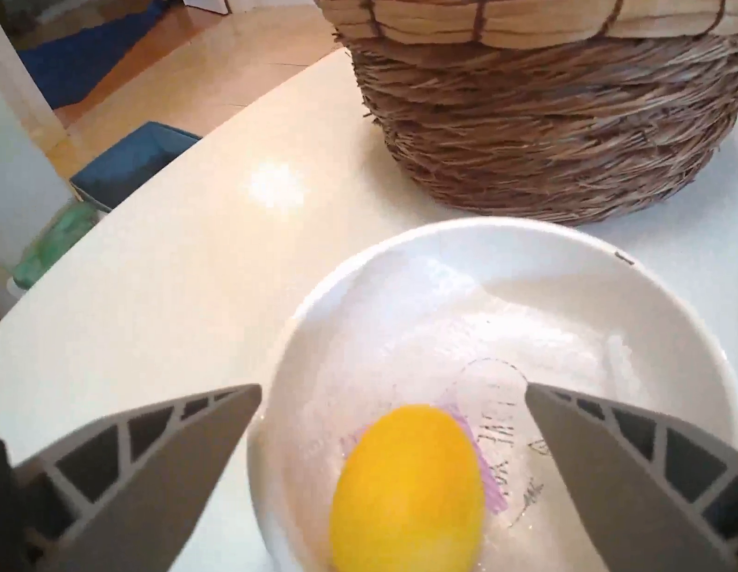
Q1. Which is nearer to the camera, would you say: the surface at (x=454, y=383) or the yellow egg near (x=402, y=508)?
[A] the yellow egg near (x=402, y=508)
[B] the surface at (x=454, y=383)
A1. A

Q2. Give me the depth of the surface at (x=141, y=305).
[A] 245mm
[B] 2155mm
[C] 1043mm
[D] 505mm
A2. A

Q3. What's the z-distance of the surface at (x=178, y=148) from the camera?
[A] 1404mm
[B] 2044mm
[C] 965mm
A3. A

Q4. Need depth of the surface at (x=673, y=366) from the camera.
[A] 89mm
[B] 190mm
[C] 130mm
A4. C

